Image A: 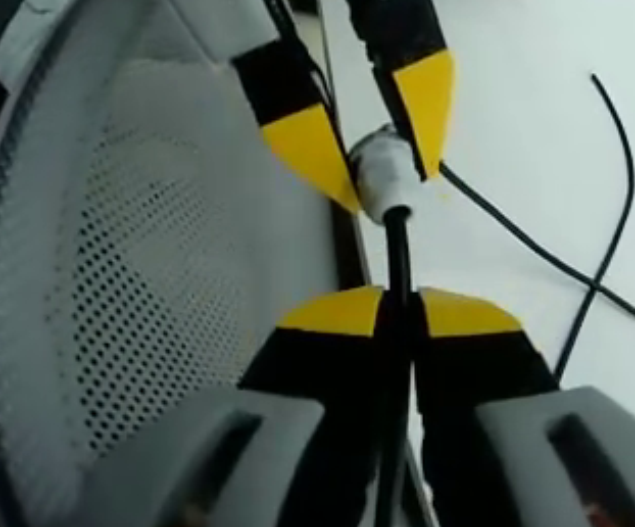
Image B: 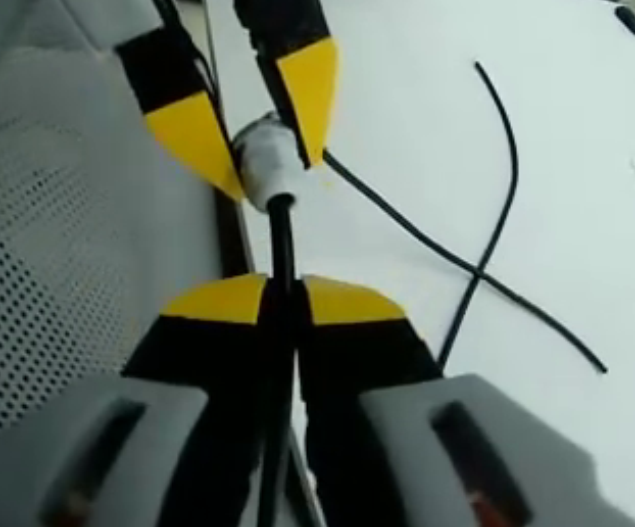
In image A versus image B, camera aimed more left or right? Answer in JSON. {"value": "left"}
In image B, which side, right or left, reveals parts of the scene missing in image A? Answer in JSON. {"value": "right"}
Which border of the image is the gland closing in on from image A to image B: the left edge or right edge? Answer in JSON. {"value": "left edge"}
